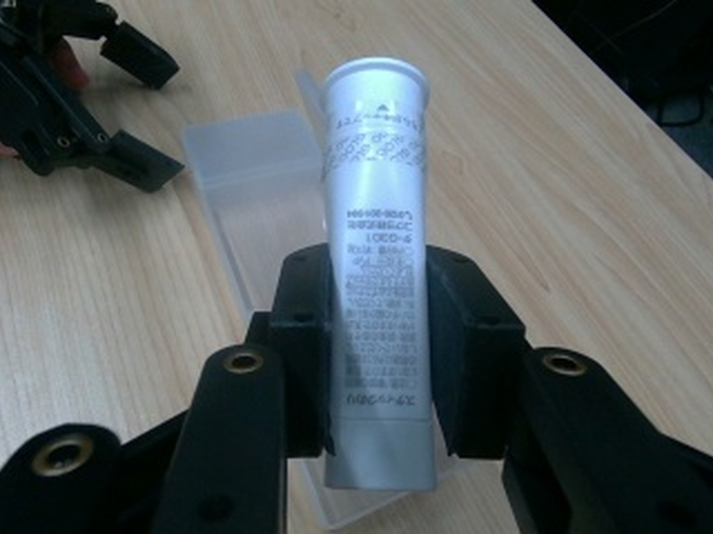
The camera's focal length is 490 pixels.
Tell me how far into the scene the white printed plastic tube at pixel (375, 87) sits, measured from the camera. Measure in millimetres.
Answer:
110 millimetres
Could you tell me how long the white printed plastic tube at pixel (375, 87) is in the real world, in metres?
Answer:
0.09 metres
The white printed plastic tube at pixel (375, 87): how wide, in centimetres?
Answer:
2 centimetres
